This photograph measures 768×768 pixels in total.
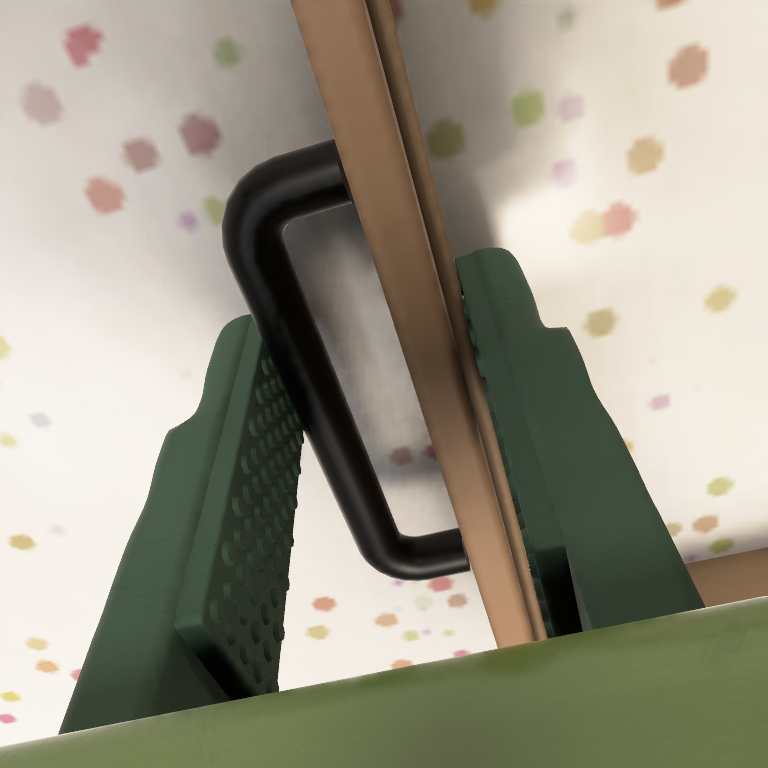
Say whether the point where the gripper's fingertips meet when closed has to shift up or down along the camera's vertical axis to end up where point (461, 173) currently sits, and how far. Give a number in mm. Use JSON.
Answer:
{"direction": "up", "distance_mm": 22}

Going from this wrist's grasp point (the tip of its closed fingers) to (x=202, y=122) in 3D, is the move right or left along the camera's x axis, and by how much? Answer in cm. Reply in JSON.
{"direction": "left", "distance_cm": 3.1}

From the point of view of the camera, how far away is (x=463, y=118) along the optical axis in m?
0.12

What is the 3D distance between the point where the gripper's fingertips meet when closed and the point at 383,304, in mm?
2

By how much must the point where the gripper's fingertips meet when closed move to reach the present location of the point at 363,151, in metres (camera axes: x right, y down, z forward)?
(-0.001, -0.012, -0.059)

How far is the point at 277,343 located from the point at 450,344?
32mm

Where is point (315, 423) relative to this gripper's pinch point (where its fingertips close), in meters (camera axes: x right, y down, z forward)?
(-0.011, 0.025, -0.018)

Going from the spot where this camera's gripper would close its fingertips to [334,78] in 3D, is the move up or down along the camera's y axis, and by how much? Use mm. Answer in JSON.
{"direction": "up", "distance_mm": 19}

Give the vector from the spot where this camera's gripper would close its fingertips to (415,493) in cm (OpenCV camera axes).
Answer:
(1.0, 4.6, 3.2)

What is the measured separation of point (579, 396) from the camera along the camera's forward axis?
0.09m

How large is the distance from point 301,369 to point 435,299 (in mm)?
32

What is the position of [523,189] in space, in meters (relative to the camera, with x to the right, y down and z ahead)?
(0.027, -0.038, 0.132)

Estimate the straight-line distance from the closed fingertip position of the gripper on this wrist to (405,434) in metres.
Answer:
0.04

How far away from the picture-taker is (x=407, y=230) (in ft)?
0.30

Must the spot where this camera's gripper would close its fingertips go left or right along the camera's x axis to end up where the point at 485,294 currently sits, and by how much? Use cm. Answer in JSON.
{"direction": "right", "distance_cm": 1.9}

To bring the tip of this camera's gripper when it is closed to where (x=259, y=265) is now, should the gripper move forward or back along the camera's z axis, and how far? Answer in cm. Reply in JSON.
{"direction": "back", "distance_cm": 3.6}

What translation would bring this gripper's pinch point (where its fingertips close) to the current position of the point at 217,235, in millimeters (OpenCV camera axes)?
(-31, -12, -10)

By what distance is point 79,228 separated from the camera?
0.13 metres

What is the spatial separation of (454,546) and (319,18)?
0.11 metres

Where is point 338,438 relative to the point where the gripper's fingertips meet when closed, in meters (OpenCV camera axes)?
(-0.007, 0.028, -0.015)
